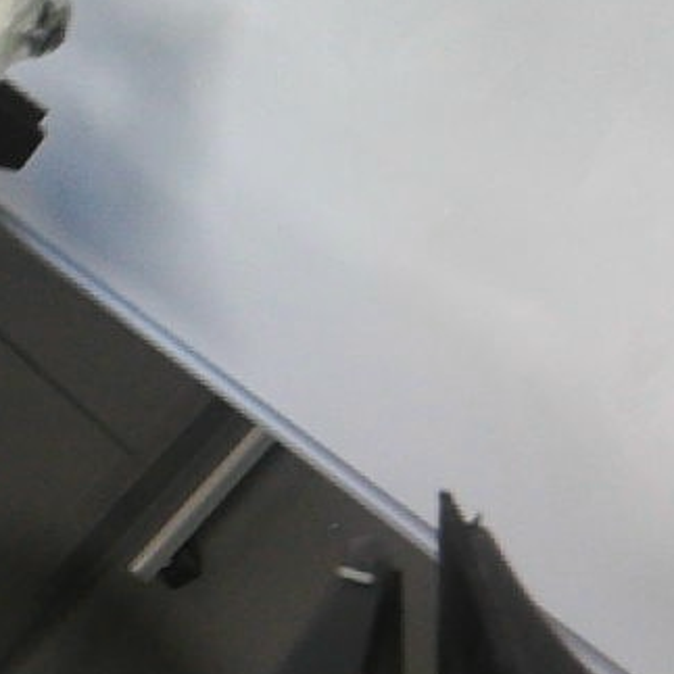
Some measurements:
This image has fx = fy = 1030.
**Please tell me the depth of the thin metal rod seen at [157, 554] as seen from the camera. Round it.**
1.25 metres

